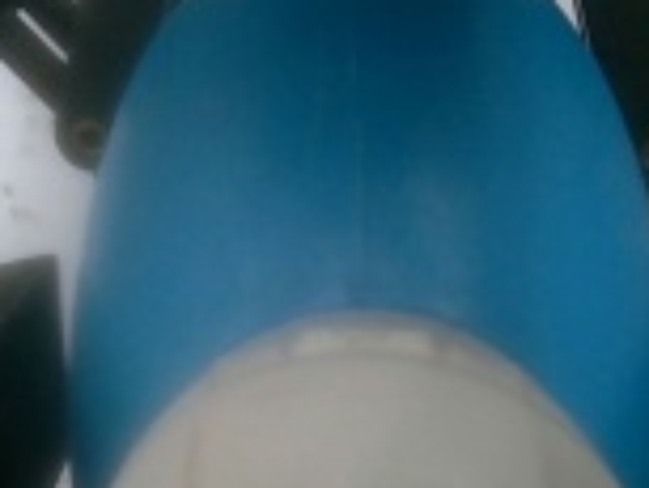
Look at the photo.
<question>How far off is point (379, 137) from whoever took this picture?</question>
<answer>66 mm</answer>
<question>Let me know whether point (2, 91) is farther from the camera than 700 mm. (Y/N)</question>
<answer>N</answer>
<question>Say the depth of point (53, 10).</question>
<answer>99 mm</answer>
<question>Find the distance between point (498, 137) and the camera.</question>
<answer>62 mm</answer>
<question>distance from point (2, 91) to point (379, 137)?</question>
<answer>298 mm</answer>
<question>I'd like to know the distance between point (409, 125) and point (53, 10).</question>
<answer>50 mm</answer>
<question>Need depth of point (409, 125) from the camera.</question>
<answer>68 mm</answer>
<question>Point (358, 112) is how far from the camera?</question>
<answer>71 mm</answer>
